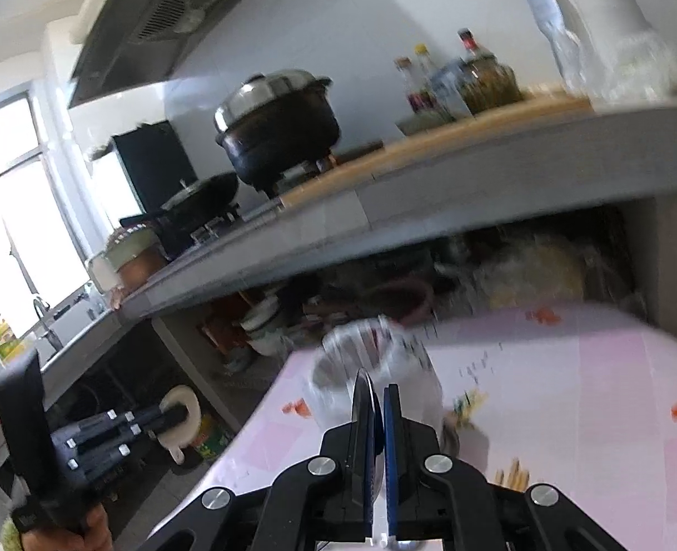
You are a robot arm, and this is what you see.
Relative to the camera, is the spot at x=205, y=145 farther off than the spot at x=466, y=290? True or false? true
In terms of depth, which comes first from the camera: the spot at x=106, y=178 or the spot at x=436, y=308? spot at x=436, y=308
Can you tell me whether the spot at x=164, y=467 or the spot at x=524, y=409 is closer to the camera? spot at x=524, y=409
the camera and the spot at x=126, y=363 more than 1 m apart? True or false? true
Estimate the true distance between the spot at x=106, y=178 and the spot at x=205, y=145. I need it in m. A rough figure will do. 0.5
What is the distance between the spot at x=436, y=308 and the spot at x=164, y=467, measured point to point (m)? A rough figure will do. 1.6
